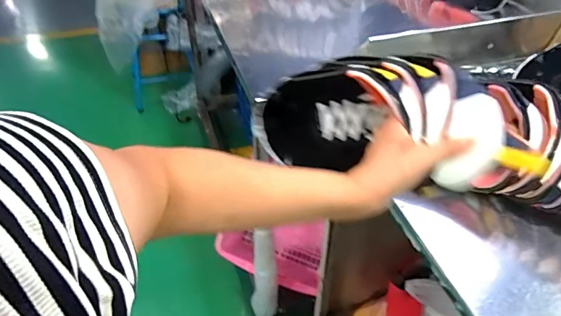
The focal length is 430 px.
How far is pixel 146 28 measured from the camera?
2034 millimetres

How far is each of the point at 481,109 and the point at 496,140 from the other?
1.37 inches

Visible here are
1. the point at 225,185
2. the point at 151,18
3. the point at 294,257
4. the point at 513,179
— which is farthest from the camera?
the point at 151,18

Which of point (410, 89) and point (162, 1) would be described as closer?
point (410, 89)

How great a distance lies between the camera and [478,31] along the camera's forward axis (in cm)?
85.9

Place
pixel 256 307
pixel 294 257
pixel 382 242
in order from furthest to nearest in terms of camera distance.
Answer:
pixel 294 257
pixel 256 307
pixel 382 242

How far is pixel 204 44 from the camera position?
6.679 ft

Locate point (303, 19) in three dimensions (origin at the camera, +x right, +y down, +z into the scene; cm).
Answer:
(14.9, -90.1, 278.2)

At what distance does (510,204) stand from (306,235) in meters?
0.864

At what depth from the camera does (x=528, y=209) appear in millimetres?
581

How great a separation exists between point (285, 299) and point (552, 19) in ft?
3.245

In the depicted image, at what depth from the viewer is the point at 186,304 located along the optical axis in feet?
4.339

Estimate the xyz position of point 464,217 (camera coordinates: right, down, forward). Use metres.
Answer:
(0.272, 0.088, 0.628)

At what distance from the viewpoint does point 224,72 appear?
210.1 cm

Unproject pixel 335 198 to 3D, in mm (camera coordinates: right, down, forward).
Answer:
(51, 38, 400)

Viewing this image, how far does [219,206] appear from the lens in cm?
38.5

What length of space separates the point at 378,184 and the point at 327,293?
2.825 feet

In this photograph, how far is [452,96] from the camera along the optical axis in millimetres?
422

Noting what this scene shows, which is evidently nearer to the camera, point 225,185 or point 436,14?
point 225,185

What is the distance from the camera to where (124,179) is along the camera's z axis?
312 millimetres

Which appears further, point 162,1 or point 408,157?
point 162,1

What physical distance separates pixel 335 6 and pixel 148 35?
970 mm

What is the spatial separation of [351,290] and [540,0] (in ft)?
3.057
